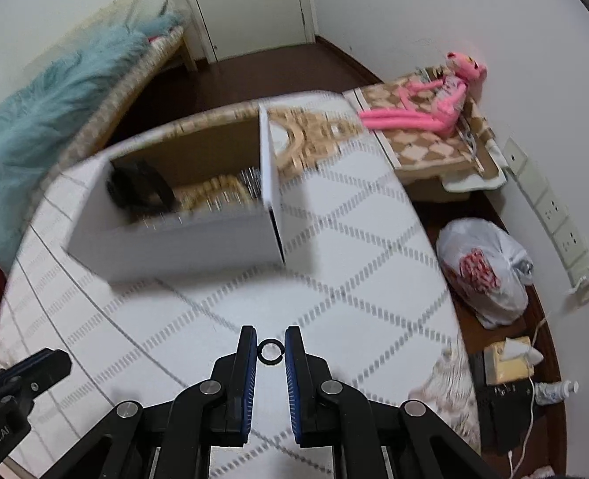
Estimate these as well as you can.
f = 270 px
distance from camera to the surface at (96,349)	18.3 centimeters
distance from camera to the pink plush toy located at (425,102)	73.4 centimeters
distance from camera to the surface at (393,70)	103.1 centimeters
distance from camera to the white plastic bag located at (483,269)	46.6 centimeters
distance from camera to the surface at (387,245)	21.4 centimeters
distance from camera to the surface at (279,63)	165.7 centimeters
